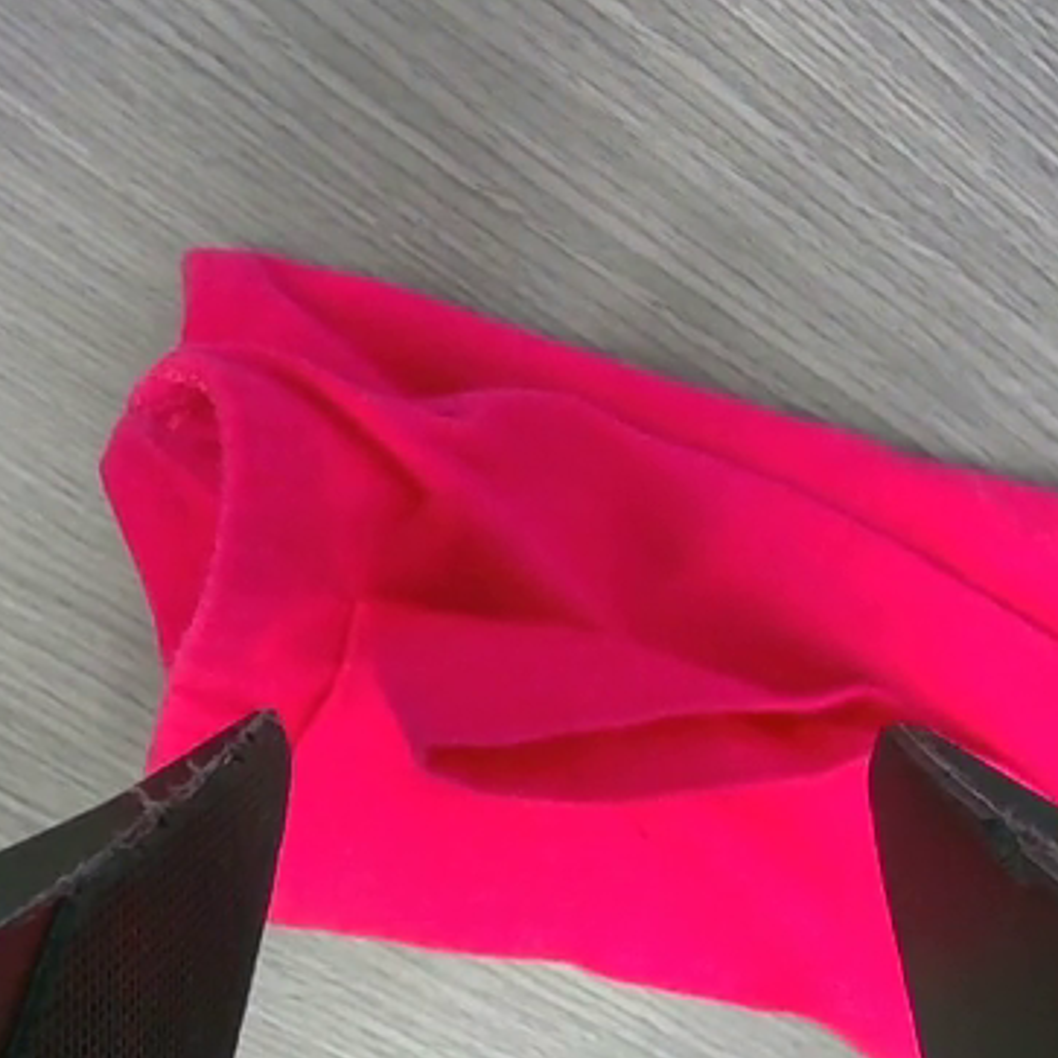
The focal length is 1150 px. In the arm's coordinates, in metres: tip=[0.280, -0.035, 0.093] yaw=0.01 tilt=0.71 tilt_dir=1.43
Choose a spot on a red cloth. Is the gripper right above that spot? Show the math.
Red cloth: at (584, 619)
Going straight down, the gripper lands at: (553, 666)
Gap right in the picture ~ 0.006 m
Gap up in the picture ~ 0.006 m
Picture right, in the arm's axes = (cos(yaw), sin(yaw)) = (cos(0.01), sin(0.01)) = (1.000, 0.010)
Picture up, in the arm's axes = (-sin(yaw), cos(yaw)) = (-0.010, 1.000)
Move = gap right * picture right + gap up * picture up = 0.006 * (1.000, 0.010) + 0.006 * (-0.010, 1.000) = (0.006, 0.006) m
New position = tip + move = (0.280, -0.035) + (0.006, 0.006) = (0.286, -0.029) m
Distance to move = sqrt(0.006**2 + 0.006**2) = 0.008 m
Lined up (within 0.02 m)? 0.008 < 0.02, so yes
